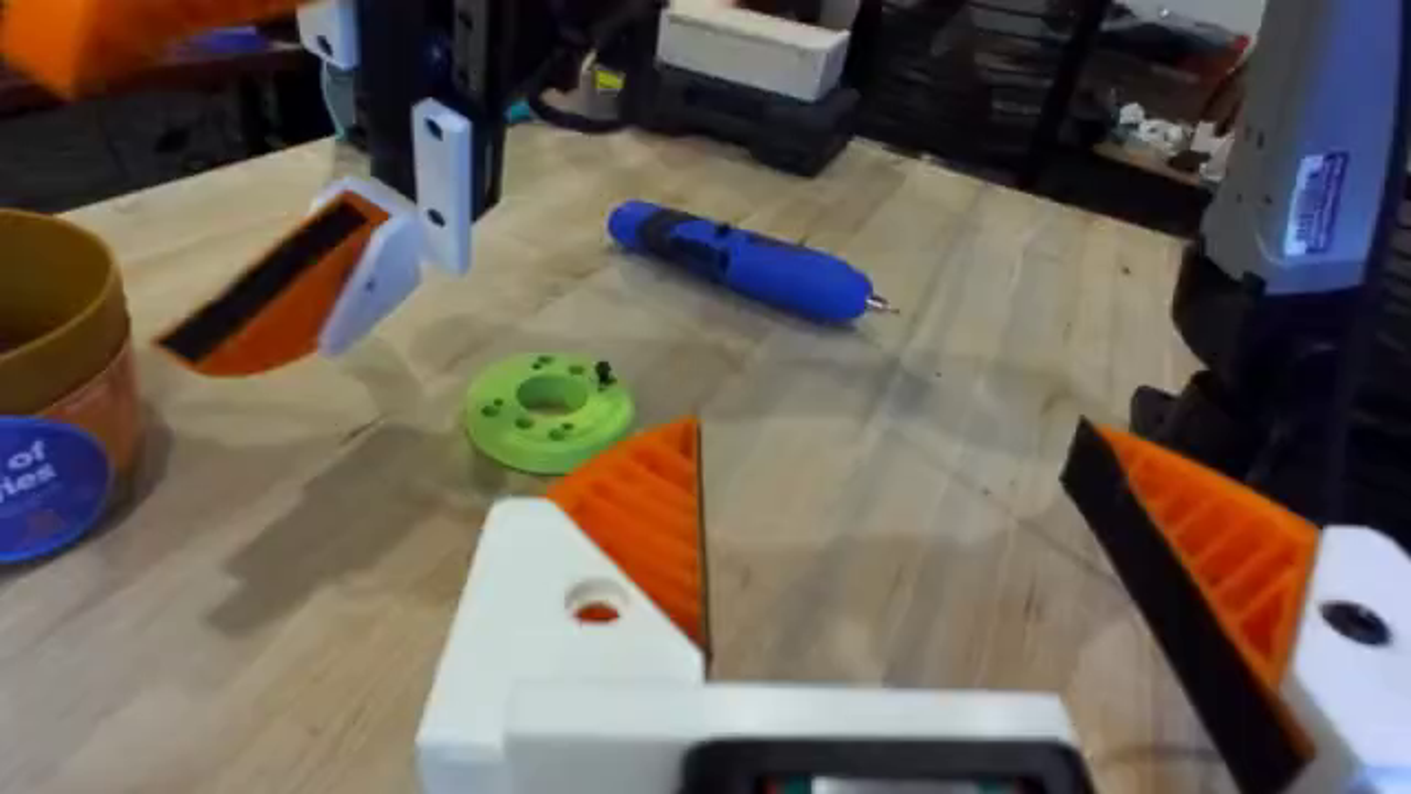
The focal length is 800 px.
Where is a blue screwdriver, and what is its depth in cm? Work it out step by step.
Pixel: (739, 252)
Edge pixels: (607, 224), (888, 308)
Span in pixels = sqrt((888 - 607)**2 + (308 - 224)**2) = 293 px
Actual span ~ 22.3 cm
Depth = focal length * actual span / span in pixels = 800 * 22.3 / 293 = 60.9 cm
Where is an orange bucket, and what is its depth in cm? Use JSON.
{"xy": [45, 373], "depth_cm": 28.1}
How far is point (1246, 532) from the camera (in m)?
0.126
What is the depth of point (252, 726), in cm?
27.9
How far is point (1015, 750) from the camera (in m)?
0.078
